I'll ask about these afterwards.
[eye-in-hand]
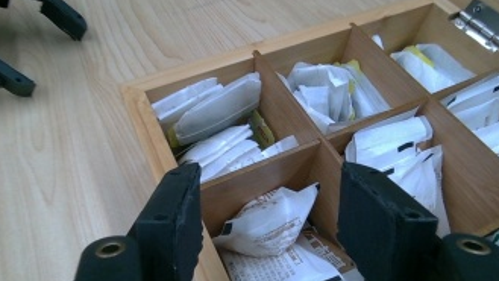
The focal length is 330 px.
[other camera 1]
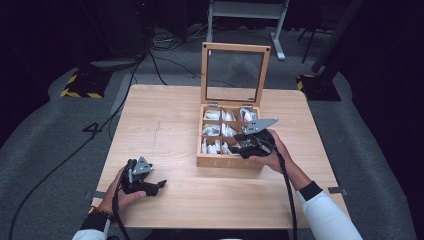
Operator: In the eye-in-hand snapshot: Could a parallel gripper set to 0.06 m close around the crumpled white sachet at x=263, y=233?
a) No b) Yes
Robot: b
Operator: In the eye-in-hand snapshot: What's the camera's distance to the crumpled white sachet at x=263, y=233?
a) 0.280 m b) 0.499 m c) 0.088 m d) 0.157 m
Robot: d
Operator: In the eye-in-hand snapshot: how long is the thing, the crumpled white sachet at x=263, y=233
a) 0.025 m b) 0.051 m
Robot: b
